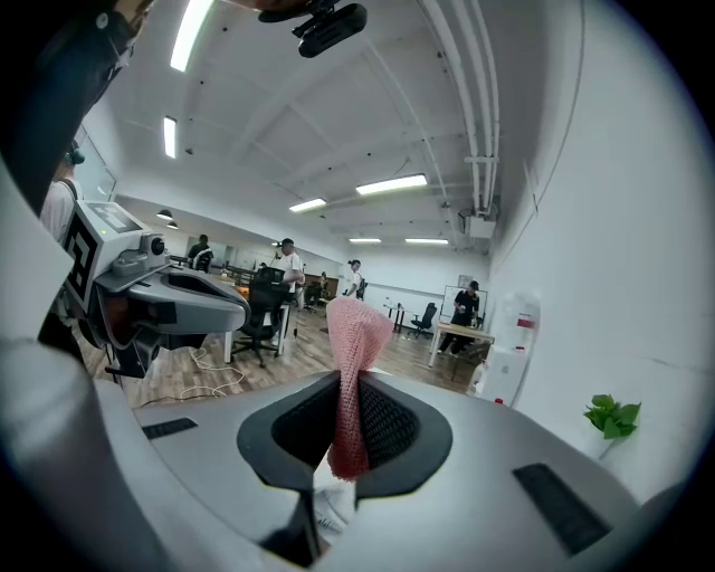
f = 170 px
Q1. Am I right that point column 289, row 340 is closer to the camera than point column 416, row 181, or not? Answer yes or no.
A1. No

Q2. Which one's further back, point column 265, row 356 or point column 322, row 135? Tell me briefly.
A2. Point column 322, row 135 is further.

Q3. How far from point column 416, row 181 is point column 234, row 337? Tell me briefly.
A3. Close to 349 centimeters.

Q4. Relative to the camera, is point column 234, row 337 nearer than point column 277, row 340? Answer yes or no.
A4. Yes

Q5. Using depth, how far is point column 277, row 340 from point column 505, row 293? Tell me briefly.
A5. Somewhere around 371 centimeters.

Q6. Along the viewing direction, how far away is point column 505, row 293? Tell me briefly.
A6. It's roughly 216 centimeters from the lens.

